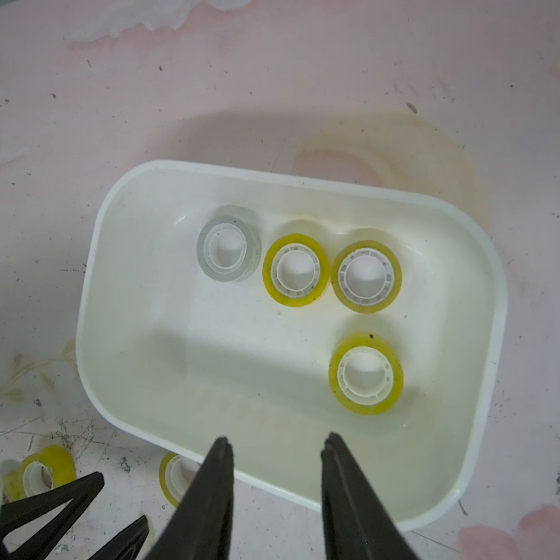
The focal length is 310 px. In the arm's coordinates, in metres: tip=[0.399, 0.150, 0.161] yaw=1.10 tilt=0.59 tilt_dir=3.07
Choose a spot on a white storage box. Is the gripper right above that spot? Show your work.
White storage box: at (242, 388)
Spot straight below the gripper: (324, 362)
Gap right in the image ~ -0.066 m
Gap up in the image ~ -0.023 m
Image right, in the arm's axes = (cos(yaw), sin(yaw)) = (cos(1.10), sin(1.10)) = (0.454, 0.891)
Image up, in the arm's axes = (-sin(yaw), cos(yaw)) = (-0.891, 0.454)
Move = gap right * image right + gap up * image up = -0.066 * (0.454, 0.891) + (-0.023) * (-0.891, 0.454) = (-0.009, -0.069) m
Goal = tip + move = (0.399, 0.150) + (-0.009, -0.069) = (0.390, 0.081) m
Length of the move = sqrt((-0.009)**2 + (-0.069)**2) = 0.070 m
Lined up (within 0.02 m)? 0.070 >= 0.02, so no
